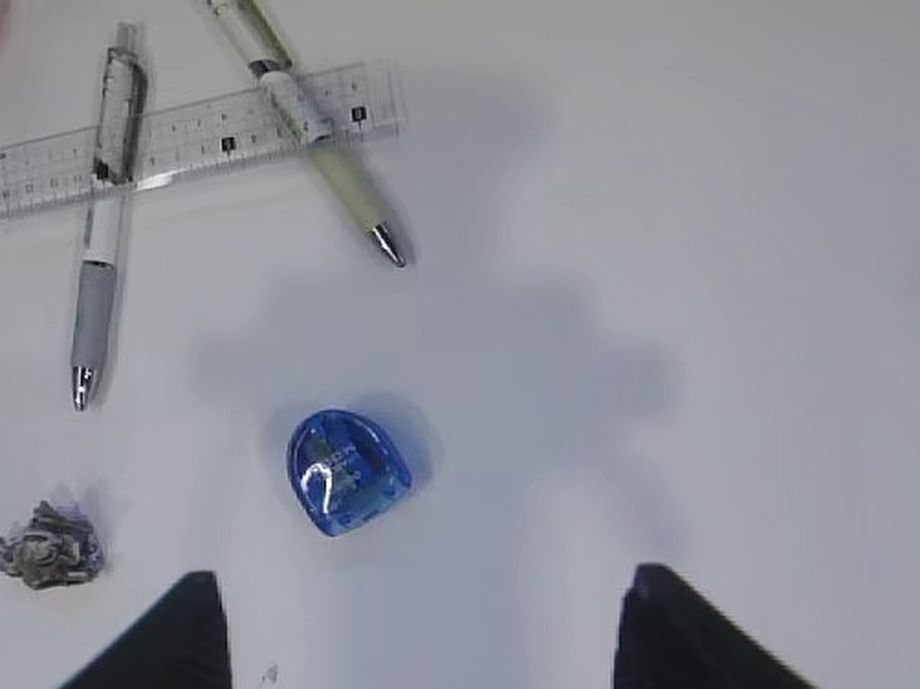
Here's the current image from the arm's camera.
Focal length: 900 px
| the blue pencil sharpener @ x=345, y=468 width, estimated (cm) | 4 |
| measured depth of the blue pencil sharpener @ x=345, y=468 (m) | 0.30 |
